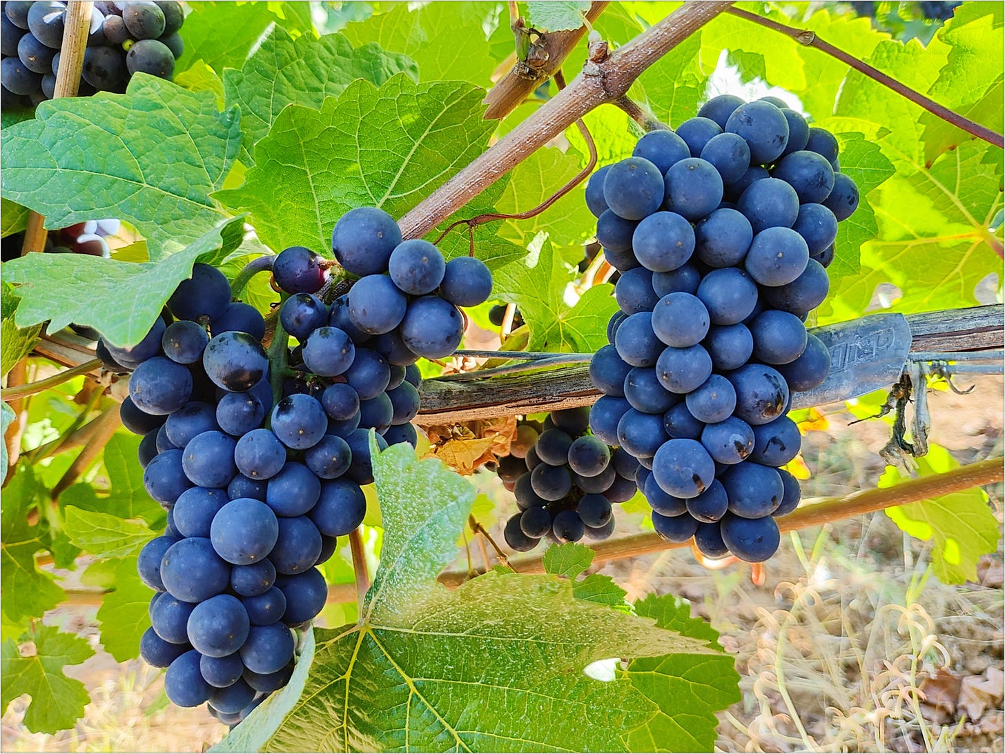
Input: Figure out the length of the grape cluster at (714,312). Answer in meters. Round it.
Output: ~0.12 meters
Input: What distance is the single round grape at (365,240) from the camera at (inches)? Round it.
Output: ~10 inches
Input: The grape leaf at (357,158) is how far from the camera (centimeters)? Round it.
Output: ~30 centimeters
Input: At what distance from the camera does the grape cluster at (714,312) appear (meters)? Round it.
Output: ~0.27 meters
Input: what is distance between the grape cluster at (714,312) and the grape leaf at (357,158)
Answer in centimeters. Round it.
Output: ~11 centimeters
